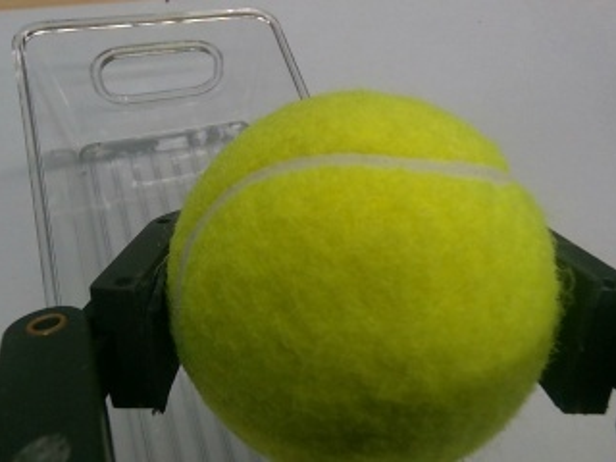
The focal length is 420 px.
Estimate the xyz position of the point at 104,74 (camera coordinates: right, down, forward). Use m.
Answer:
(-0.108, -0.083, 0.218)

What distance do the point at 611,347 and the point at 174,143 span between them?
0.715ft

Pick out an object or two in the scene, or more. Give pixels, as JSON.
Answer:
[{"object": "clear tray", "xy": [60, 124]}, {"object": "tennis ball", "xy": [364, 278]}]

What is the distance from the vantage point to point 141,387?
2.79 inches

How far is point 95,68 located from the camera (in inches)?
7.16

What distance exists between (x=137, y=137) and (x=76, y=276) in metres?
0.082

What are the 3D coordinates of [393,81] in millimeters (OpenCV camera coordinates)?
(58, -102, 288)

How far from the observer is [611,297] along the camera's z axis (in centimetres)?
6.8

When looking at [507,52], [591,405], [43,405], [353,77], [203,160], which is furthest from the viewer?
[507,52]

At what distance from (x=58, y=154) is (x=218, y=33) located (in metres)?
0.108

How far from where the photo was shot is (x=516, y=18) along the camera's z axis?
342mm

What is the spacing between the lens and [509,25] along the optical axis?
0.336 meters

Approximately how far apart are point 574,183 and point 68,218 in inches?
12.19

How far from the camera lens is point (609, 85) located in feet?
1.086

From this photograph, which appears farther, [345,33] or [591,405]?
[345,33]

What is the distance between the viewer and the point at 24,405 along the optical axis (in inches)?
1.96

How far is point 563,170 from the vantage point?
0.936ft

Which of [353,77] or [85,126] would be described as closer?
[85,126]
